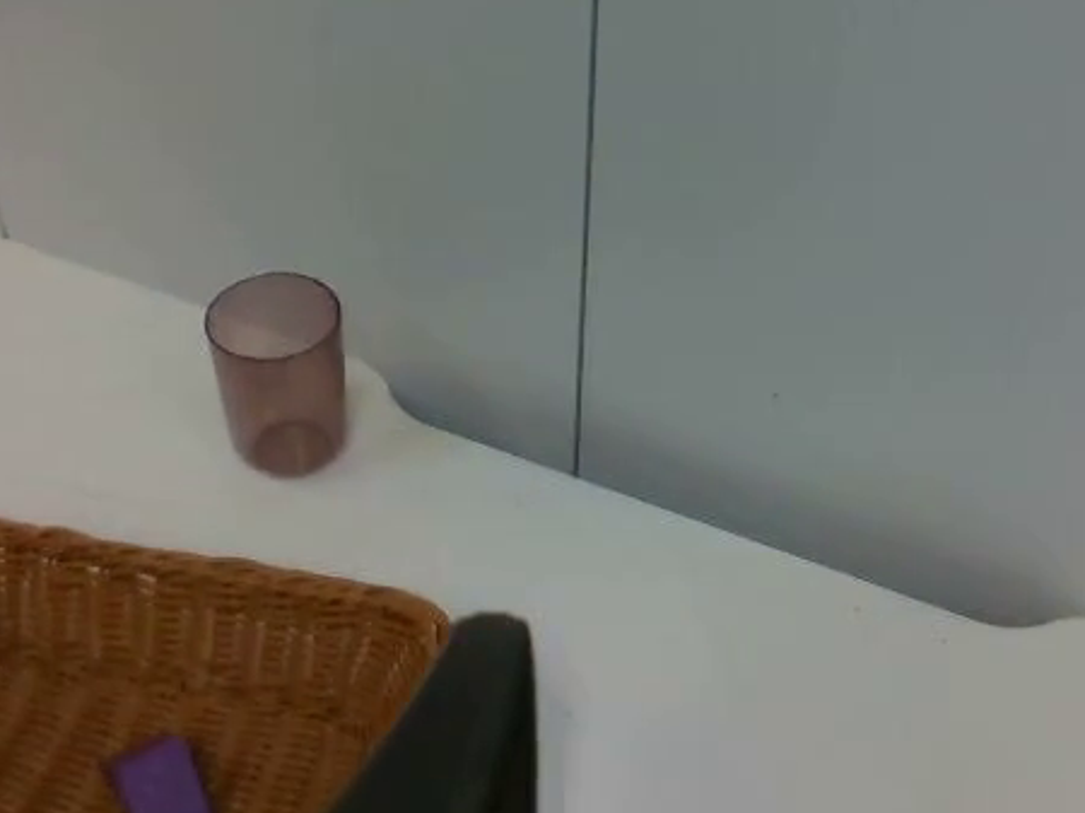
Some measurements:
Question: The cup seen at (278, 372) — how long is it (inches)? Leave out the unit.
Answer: 4.4

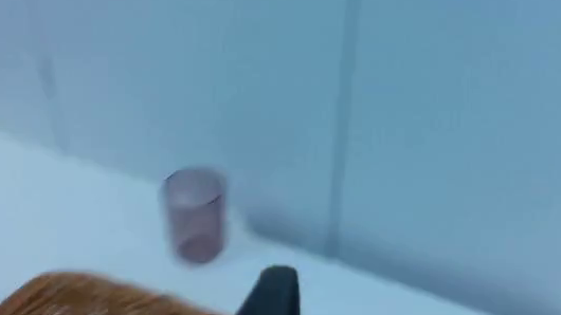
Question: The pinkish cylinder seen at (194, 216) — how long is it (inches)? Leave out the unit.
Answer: 4.4

